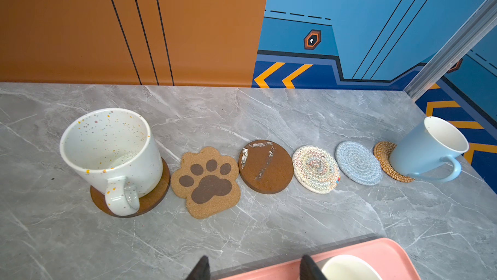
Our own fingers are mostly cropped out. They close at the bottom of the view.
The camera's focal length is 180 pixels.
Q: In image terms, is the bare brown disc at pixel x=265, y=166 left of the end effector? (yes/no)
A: No.
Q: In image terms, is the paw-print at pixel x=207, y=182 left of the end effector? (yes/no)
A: Yes.
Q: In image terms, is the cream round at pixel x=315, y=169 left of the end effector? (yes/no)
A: No.
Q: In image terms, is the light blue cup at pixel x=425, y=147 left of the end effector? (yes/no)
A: No.
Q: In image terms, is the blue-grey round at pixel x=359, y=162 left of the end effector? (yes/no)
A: No.
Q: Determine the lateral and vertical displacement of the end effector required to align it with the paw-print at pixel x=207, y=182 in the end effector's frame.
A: Left: 81 mm / down: 85 mm.
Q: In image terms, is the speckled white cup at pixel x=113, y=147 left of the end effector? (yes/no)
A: Yes.
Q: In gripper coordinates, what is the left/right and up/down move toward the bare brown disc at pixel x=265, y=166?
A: Right: 22 mm / down: 78 mm.
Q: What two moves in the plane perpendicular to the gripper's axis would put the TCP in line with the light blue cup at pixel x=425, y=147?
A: Right: 325 mm / down: 47 mm.
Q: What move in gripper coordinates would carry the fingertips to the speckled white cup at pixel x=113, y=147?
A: Left: 212 mm / down: 20 mm / forward: 199 mm.
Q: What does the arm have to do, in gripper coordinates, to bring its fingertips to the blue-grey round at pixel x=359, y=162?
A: Right: 235 mm / down: 99 mm / forward: 301 mm.
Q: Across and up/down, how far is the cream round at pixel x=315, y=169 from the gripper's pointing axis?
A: Right: 125 mm / down: 95 mm.
